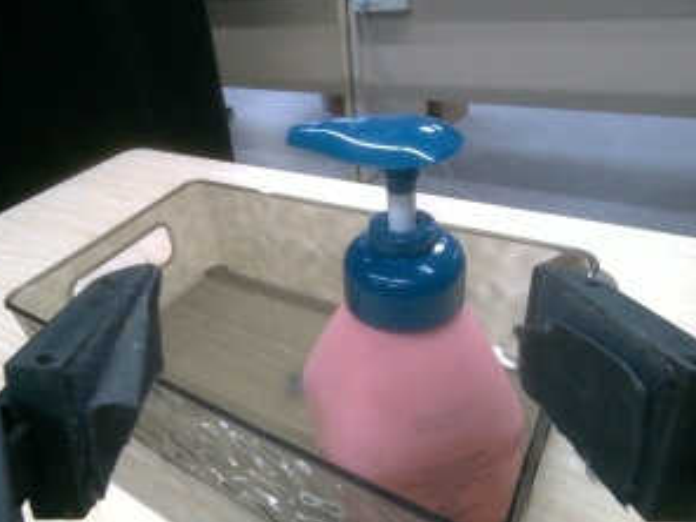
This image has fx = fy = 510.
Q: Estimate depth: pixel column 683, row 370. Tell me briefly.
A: Measured from the camera, pixel column 683, row 370 is 2.7 in away.
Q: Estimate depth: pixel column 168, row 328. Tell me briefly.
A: Measured from the camera, pixel column 168, row 328 is 13.4 in away.
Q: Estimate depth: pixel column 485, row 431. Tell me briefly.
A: Measured from the camera, pixel column 485, row 431 is 6.6 in away.
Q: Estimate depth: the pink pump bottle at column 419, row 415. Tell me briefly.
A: Measured from the camera, the pink pump bottle at column 419, row 415 is 6.2 in away.
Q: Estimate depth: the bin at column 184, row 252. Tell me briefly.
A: Measured from the camera, the bin at column 184, row 252 is 14.2 in away.
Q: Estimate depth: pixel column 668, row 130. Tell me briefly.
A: Measured from the camera, pixel column 668, row 130 is 83.5 in away.
